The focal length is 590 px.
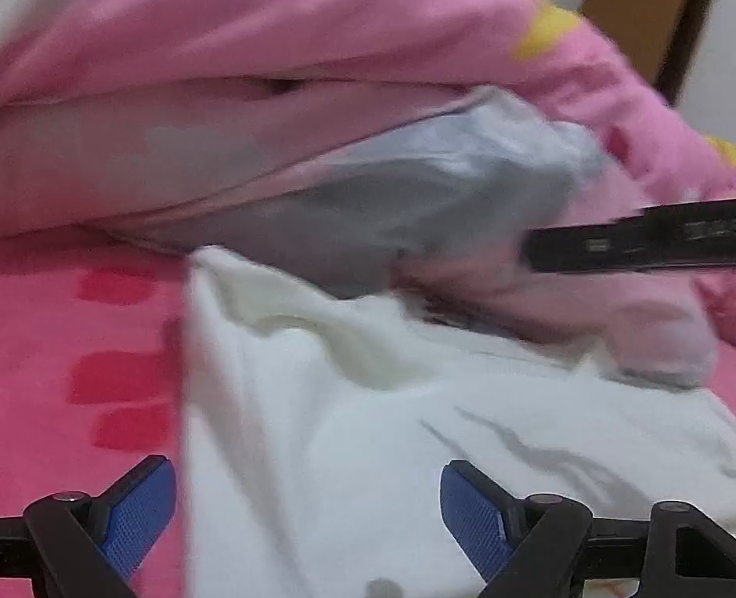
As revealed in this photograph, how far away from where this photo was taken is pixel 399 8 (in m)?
0.326

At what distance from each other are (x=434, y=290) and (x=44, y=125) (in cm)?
30.1

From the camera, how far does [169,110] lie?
0.298m

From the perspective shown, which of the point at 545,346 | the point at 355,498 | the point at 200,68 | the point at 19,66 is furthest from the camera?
the point at 545,346

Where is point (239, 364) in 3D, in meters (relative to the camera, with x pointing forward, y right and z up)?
(0.230, -0.051, -0.026)

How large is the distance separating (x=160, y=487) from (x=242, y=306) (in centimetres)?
13.9

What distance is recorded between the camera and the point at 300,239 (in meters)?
0.381

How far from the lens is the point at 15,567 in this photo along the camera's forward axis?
77 millimetres

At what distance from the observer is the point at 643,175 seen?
1.735ft

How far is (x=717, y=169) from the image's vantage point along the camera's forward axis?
2.260 feet

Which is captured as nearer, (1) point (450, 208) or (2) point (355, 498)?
(2) point (355, 498)

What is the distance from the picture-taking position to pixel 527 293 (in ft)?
1.426

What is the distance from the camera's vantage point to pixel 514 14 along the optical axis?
38.3 centimetres

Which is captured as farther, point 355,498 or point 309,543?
point 355,498

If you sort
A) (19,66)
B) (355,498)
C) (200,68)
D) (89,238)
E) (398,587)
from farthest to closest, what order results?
(89,238) → (200,68) → (19,66) → (355,498) → (398,587)

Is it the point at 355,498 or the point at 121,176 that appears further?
the point at 121,176

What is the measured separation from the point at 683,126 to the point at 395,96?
45.8cm

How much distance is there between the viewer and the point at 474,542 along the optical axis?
111 mm

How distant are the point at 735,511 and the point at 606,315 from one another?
0.189m

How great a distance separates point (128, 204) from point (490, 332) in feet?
0.917

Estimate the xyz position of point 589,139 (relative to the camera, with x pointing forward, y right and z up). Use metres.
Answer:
(0.432, 0.177, 0.127)

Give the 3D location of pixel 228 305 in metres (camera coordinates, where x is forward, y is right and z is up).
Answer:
(0.252, -0.061, -0.002)

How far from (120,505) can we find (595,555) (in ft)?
0.280
